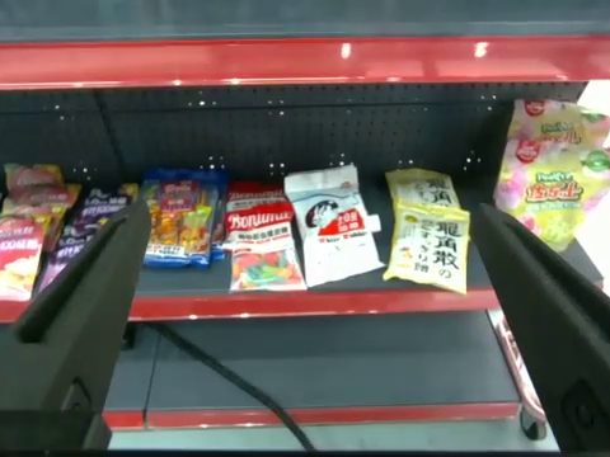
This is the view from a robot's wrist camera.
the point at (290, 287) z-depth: 67.2 centimetres
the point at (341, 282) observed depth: 68.9 centimetres
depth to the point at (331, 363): 99.8 centimetres
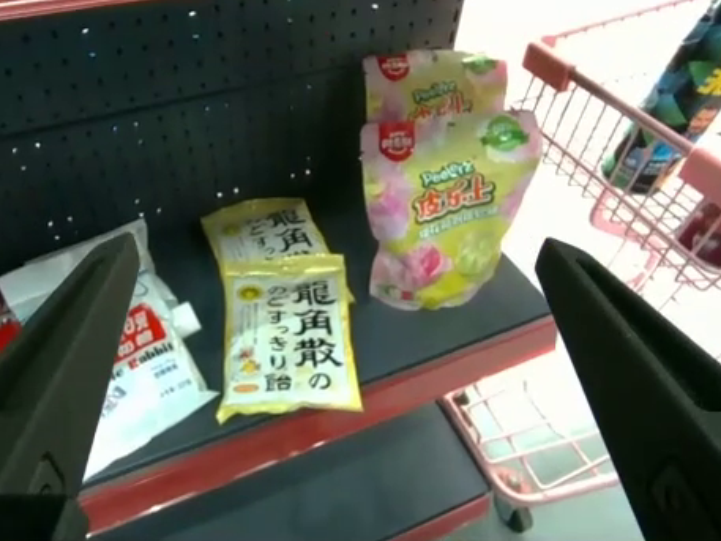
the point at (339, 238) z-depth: 62.5 centimetres
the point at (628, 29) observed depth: 68.1 centimetres
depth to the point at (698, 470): 8.2 centimetres
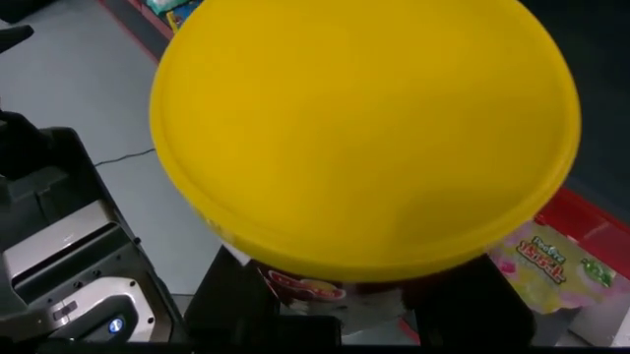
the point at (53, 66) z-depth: 183.9 centimetres
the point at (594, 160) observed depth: 29.4 centimetres
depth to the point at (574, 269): 47.5 centimetres
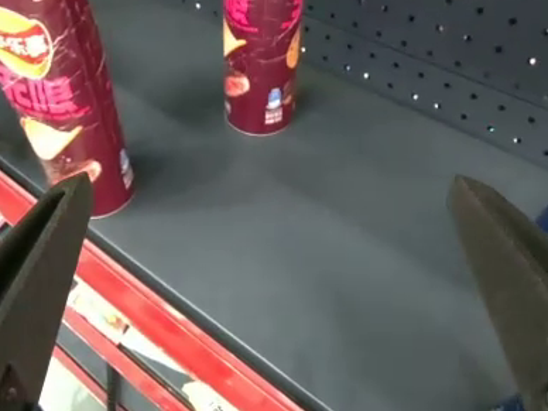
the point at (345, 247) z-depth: 34.8 centimetres
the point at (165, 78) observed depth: 46.2 centimetres
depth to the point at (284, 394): 28.3 centimetres
